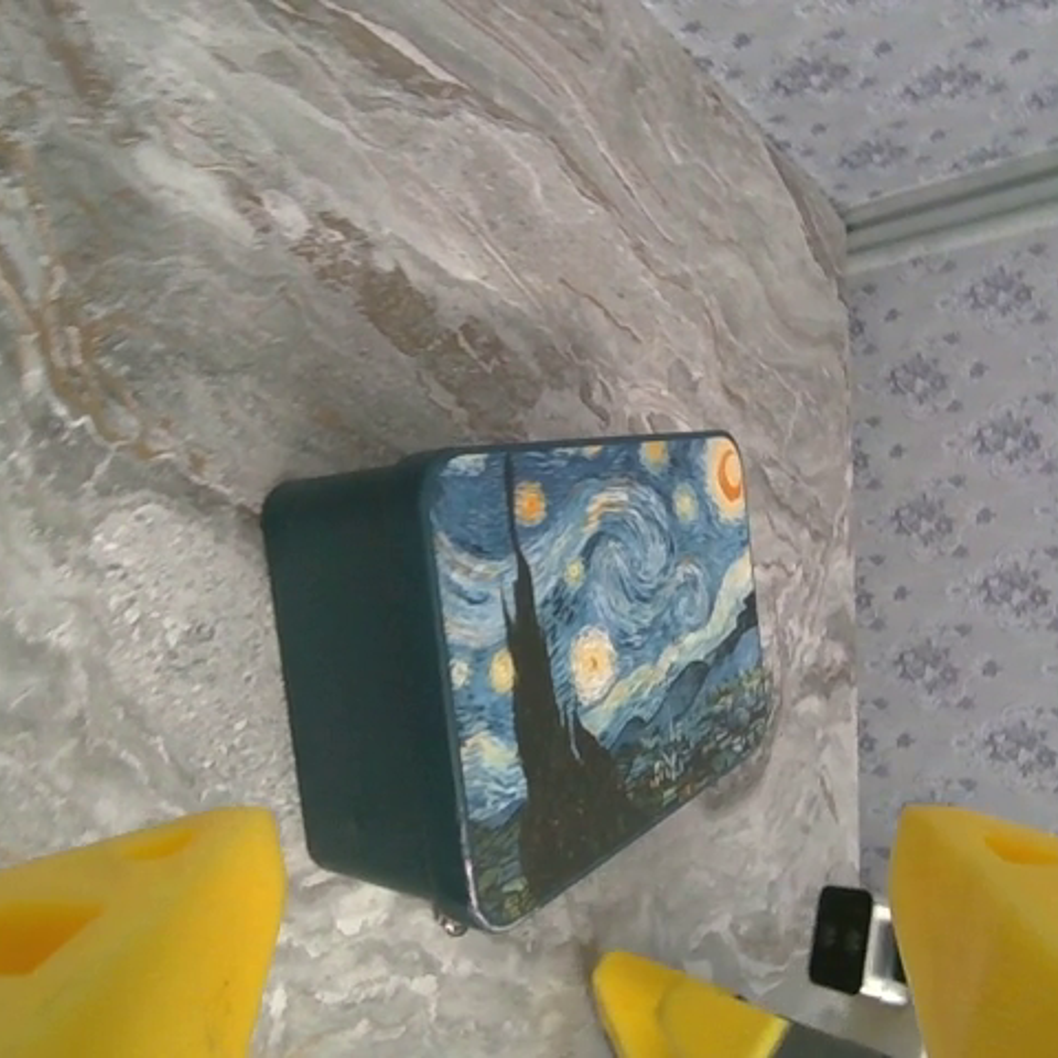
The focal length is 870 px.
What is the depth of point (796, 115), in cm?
59.2
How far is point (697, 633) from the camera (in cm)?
31.4
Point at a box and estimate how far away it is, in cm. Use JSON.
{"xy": [521, 649], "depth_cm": 23.9}
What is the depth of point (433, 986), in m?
0.304
